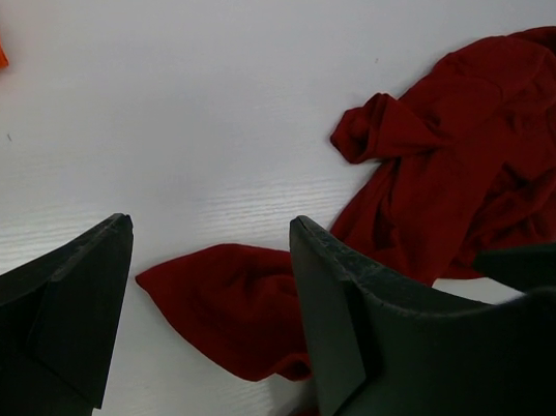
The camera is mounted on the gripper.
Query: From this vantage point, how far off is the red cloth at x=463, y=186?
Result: Its depth is about 41.2 centimeters.
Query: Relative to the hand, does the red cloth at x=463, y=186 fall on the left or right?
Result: Right, I think.
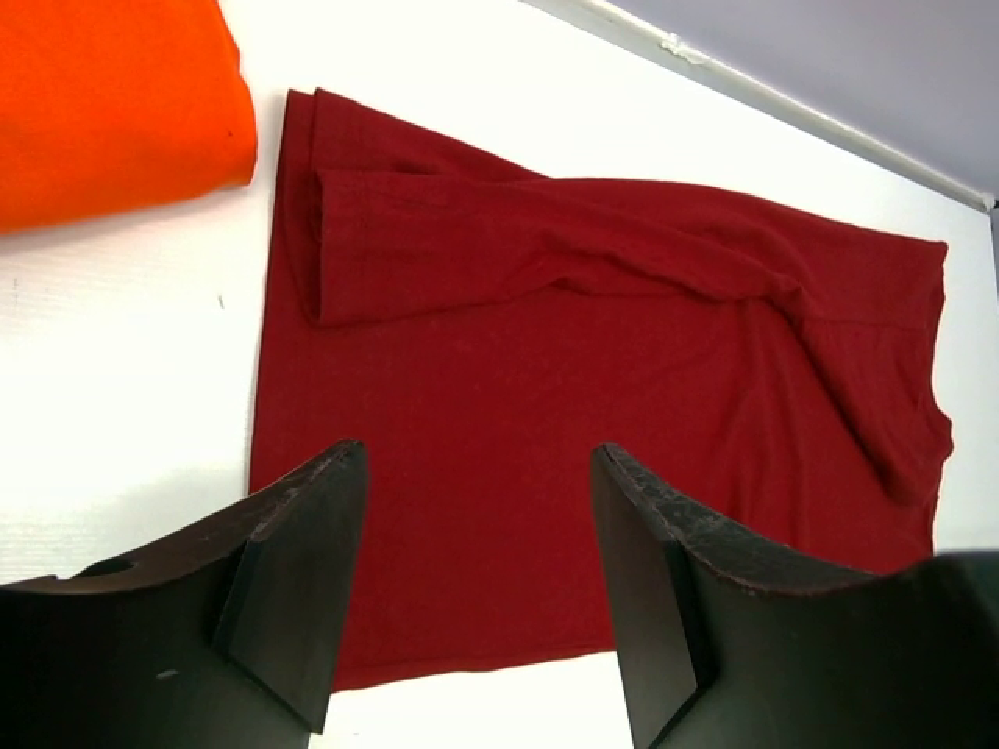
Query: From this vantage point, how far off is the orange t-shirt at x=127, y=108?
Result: Its depth is about 24.3 centimeters.
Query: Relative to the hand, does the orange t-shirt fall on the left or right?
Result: Left, I think.
